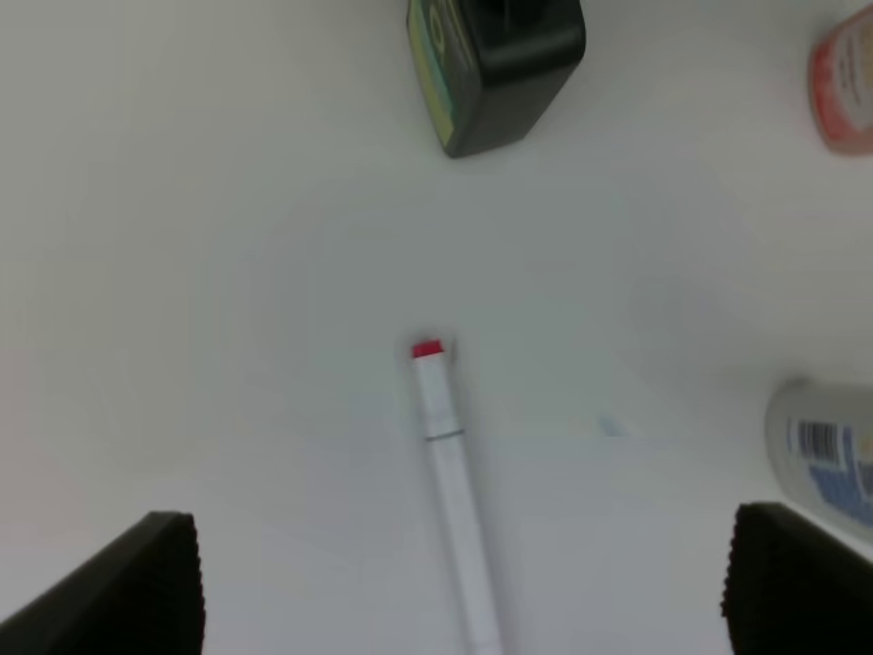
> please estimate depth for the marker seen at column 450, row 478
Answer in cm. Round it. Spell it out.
thirty-four centimetres
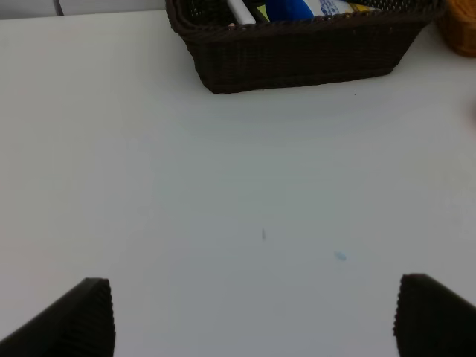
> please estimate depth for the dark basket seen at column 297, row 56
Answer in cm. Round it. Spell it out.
fifty-one centimetres
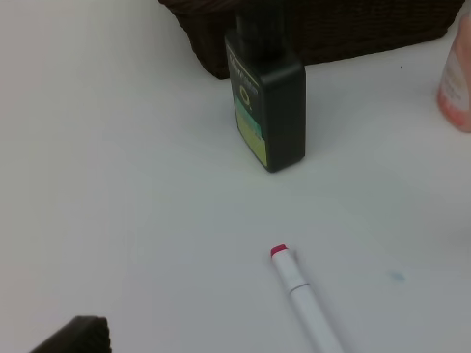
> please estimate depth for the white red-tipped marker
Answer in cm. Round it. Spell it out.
forty centimetres
